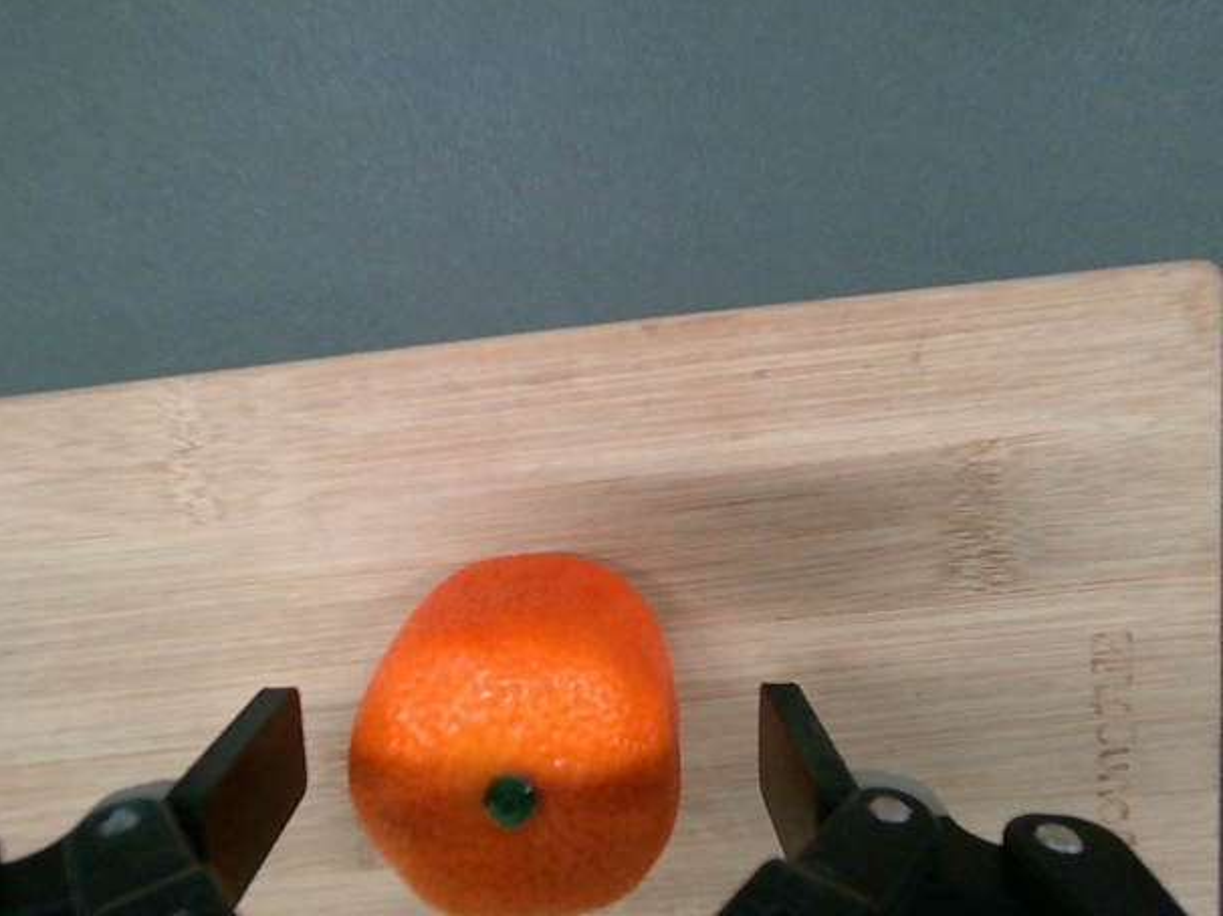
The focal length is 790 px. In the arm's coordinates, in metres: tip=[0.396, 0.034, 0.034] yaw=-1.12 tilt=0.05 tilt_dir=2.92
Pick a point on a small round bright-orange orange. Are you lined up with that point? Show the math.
Small round bright-orange orange: pixel (513, 733)
Where the gripper would land: (534, 735)
Offset right in the picture: about -0.001 m
Offset up in the picture: about 0.015 m
Picture right, in the arm's axes = (cos(yaw), sin(yaw)) = (cos(-1.12), sin(-1.12)) = (0.436, -0.900)
Picture up, in the arm's axes = (-sin(yaw), cos(yaw)) = (0.900, 0.436)
Move = offset right * picture right + offset up * picture up = -0.001 * (0.436, -0.900) + 0.015 * (0.900, 0.436) = (0.013, 0.007) m
New position = tip + move = (0.396, 0.034) + (0.013, 0.007) = (0.409, 0.041) m
Distance to move = sqrt(0.013^2 + 0.007^2) = 0.015 m
Lined up (within 0.02 m)? 0.015 < 0.02, so yes
